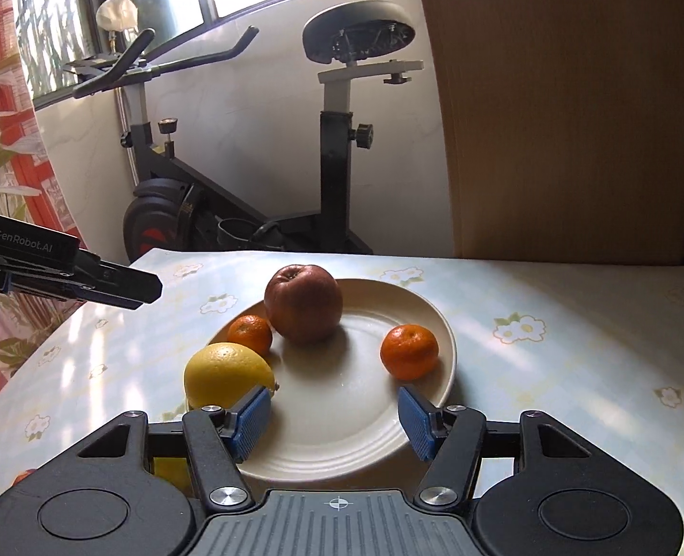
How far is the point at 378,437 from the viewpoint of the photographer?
0.666 ft

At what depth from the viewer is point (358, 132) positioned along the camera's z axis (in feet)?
2.212

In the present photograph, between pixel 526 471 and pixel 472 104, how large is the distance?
1.119 feet

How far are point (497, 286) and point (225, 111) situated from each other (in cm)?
103.2

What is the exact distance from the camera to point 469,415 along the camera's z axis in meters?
0.091

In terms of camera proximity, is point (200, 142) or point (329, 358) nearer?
point (329, 358)

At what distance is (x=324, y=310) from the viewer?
27.1cm

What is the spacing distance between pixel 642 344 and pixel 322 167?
0.660m

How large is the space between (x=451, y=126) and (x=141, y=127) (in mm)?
853

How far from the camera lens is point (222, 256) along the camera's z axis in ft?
1.667

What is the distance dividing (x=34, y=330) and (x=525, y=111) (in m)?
0.994

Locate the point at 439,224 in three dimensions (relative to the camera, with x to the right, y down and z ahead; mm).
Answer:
(285, -160, 1023)

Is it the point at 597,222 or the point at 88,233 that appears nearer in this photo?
the point at 597,222

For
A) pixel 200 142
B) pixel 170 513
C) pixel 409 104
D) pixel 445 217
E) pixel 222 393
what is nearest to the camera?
pixel 170 513

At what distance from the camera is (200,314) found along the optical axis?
374 millimetres

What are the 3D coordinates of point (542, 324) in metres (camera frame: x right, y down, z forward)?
(0.165, 0.035, 0.259)

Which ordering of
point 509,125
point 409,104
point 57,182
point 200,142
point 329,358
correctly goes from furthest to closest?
1. point 200,142
2. point 409,104
3. point 57,182
4. point 509,125
5. point 329,358

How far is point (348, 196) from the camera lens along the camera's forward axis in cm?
77.1

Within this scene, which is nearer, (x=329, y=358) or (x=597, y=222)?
(x=329, y=358)

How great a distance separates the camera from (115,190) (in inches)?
44.31

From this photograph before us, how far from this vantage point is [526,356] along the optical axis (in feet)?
0.774

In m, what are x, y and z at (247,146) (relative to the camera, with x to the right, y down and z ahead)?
(-0.299, -0.427, 1.073)

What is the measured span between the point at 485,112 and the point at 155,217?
0.946 m
